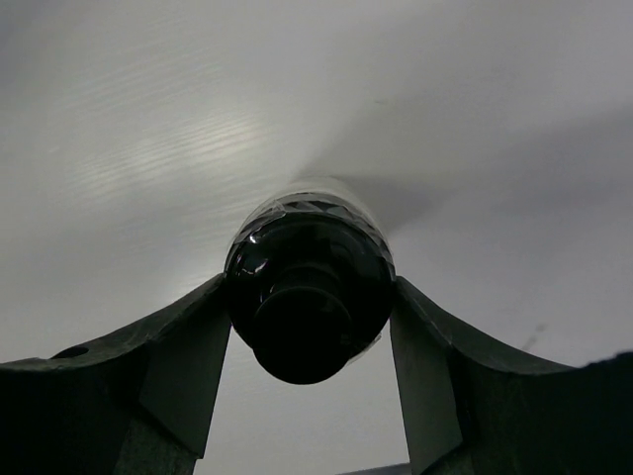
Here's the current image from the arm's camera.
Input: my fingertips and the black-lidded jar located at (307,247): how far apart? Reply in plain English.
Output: The gap is 2.9 centimetres.
